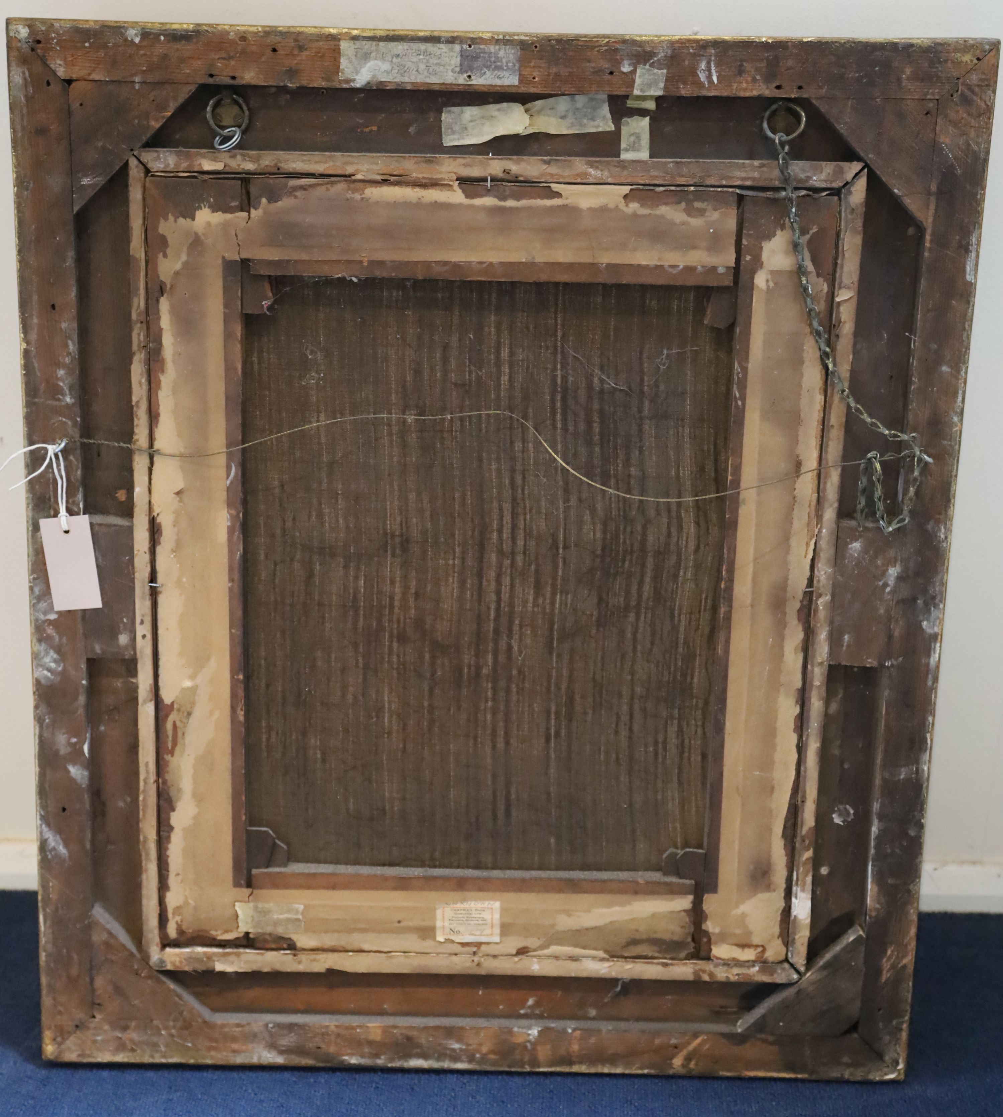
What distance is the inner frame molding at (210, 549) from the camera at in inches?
Depth: 45.4 in.
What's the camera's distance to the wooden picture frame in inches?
Close to 45.4 in.
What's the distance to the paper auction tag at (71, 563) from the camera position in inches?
I'd say 45.1 in.
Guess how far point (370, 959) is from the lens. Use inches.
Its depth is about 46.9 in.
